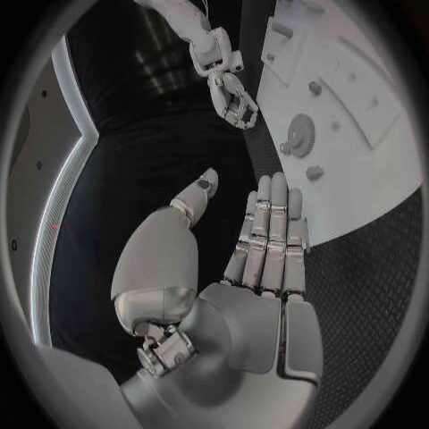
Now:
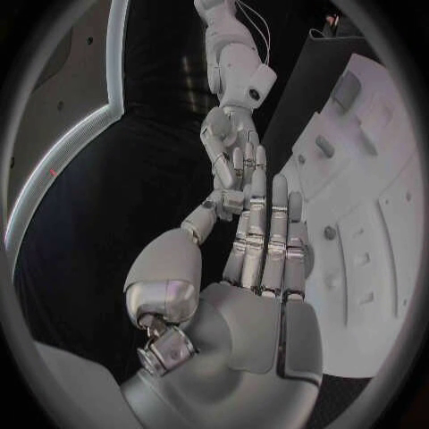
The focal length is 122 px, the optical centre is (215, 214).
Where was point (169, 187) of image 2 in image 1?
[163, 170]
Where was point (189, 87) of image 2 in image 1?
[149, 74]
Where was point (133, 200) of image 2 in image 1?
[134, 200]
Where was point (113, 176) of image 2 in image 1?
[109, 193]
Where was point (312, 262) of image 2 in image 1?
[312, 125]
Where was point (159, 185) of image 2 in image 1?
[154, 174]
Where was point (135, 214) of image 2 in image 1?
[140, 211]
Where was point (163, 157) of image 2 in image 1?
[148, 149]
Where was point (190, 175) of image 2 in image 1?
[180, 150]
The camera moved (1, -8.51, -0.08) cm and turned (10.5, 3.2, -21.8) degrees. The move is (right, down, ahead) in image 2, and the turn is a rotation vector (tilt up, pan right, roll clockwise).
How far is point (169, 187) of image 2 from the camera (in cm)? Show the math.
Match in image 1: (163, 170)
Lens distortion: too large to triangulate
Depth by eye ~ 92.9 cm
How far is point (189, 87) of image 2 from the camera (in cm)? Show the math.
Match in image 1: (149, 74)
Lens distortion: too large to triangulate
Depth by eye ~ 106.9 cm
